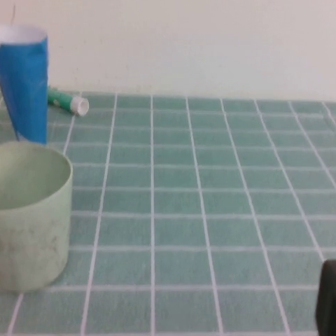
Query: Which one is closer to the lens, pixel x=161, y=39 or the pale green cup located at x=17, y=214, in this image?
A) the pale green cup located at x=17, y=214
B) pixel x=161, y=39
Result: A
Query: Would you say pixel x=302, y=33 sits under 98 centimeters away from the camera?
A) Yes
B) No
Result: A
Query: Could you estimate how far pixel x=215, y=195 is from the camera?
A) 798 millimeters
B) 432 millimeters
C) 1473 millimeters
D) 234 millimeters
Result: B
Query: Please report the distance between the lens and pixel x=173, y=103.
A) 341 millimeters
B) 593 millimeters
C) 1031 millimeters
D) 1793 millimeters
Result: B
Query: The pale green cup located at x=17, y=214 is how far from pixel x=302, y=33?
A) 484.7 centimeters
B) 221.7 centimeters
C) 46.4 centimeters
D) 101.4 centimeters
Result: C
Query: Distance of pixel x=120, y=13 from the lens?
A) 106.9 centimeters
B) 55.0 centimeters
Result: B
